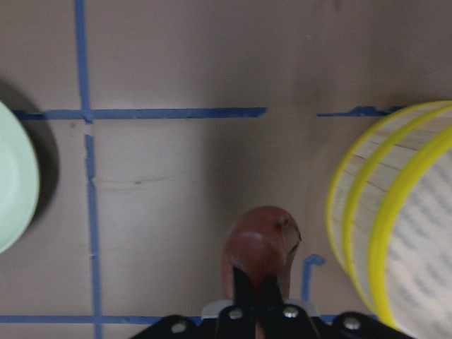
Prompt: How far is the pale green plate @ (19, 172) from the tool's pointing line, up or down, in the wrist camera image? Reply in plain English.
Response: To bring the jaws onto the pale green plate vertically in the wrist view, the gripper should travel 3.8 cm up.

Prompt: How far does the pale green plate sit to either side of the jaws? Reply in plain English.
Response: The left/right gap between the gripper fingers and the pale green plate measures 21.6 cm left.

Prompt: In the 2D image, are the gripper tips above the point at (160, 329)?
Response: Yes.

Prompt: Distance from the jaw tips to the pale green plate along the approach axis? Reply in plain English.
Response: Along the tool axis, the pale green plate sits beyond the tool tip by 16.0 cm.

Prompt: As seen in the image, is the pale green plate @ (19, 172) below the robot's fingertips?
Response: No.

